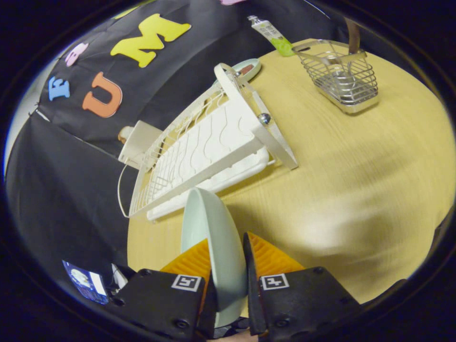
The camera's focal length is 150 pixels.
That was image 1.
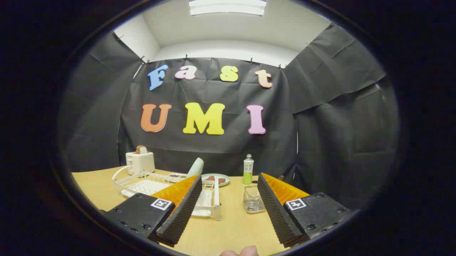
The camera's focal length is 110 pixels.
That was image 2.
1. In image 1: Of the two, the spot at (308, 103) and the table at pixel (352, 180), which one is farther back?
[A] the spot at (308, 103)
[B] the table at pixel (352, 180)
[A]
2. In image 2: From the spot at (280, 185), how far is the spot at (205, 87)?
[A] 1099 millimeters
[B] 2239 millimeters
[A]
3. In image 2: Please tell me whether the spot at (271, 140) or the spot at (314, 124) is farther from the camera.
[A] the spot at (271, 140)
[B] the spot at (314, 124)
[A]
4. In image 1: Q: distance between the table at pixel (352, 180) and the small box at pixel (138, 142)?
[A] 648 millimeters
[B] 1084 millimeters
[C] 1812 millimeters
[A]
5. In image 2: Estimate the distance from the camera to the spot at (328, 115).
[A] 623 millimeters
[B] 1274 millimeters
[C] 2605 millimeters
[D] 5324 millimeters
[A]
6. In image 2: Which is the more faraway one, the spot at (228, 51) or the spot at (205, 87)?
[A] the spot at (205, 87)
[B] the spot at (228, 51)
[B]
